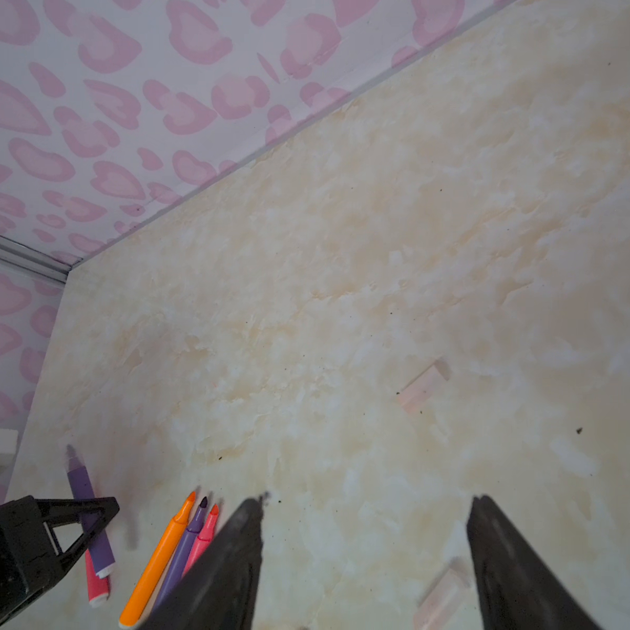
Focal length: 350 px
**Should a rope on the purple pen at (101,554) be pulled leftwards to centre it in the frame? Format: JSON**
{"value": "no"}

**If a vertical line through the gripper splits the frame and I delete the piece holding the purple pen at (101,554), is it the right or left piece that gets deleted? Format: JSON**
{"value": "left"}

